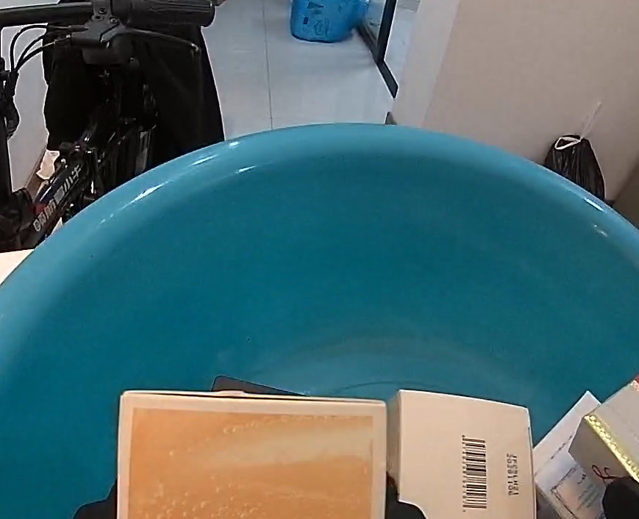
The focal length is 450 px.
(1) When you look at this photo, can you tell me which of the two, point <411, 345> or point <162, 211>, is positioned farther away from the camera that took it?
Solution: point <411, 345>
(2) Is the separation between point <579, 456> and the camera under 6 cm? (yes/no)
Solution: no
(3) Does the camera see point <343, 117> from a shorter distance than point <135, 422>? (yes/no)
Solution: no
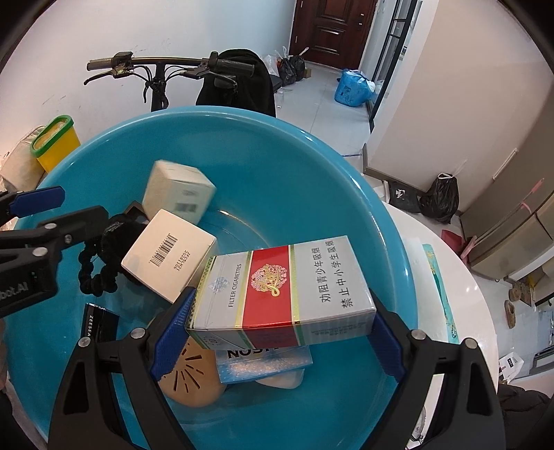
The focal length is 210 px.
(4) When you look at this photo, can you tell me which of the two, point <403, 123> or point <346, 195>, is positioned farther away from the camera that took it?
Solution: point <403, 123>
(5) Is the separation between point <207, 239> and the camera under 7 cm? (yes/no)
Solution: no
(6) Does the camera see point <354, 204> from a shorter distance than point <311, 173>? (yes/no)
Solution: yes
